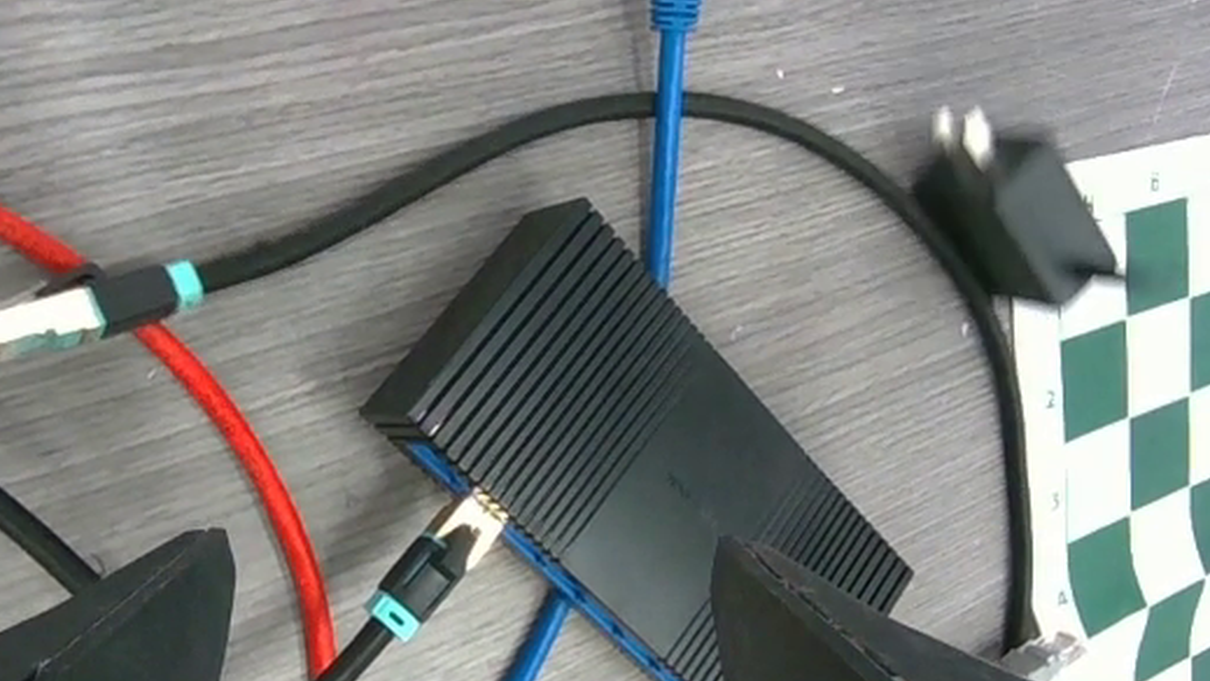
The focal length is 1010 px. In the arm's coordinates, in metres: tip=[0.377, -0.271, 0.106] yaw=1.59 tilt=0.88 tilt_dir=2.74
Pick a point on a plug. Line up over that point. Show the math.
Plug: pixel (999, 197)
Going straight down, the gripper lands at: (292, 478)
Gap right in the picture: about 0.190 m
Gap up in the picture: about 0.072 m
Picture right, in the arm's axes = (cos(yaw), sin(yaw)) = (cos(1.59), sin(1.59)) = (-0.019, 1.000)
Picture up, in the arm's axes = (-sin(yaw), cos(yaw)) = (-1.000, -0.019)
Move = gap right * picture right + gap up * picture up = 0.190 * (-0.019, 1.000) + 0.072 * (-1.000, -0.019) = (-0.076, 0.189) m
Target = tip + move = (0.377, -0.271) + (-0.076, 0.189) = (0.301, -0.082) m
Distance to move = sqrt((-0.076)^2 + 0.189^2) = 0.204 m
Lined up to begin with (within 0.02 m)? 0.204 >= 0.02, so no
